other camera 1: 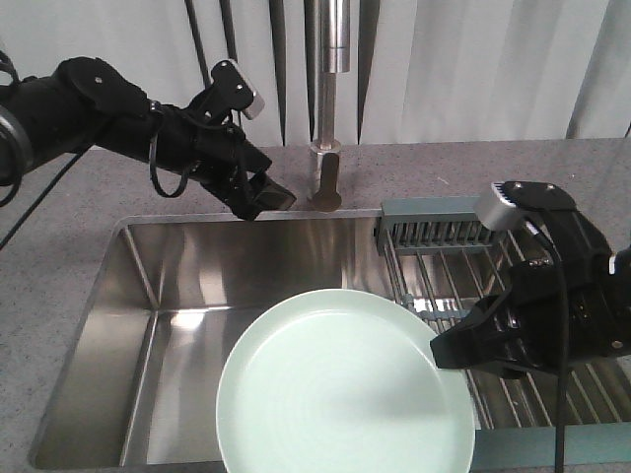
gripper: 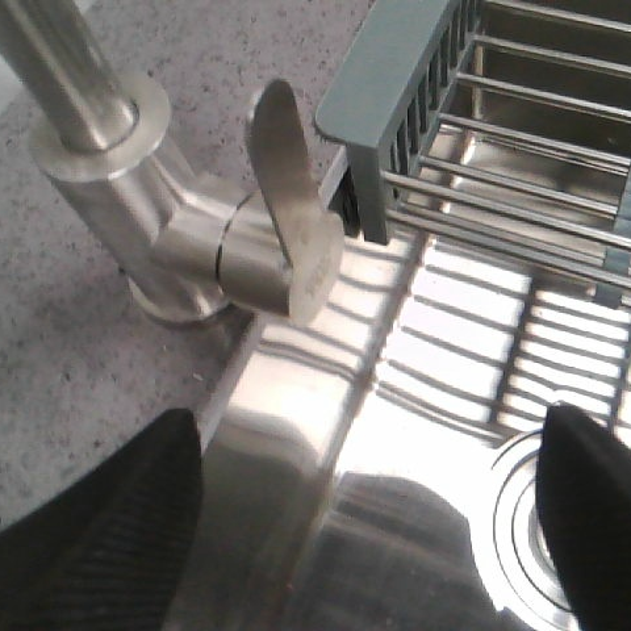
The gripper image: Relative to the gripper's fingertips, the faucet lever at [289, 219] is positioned 0.023 m to the left, 0.018 m up and 0.093 m forward.
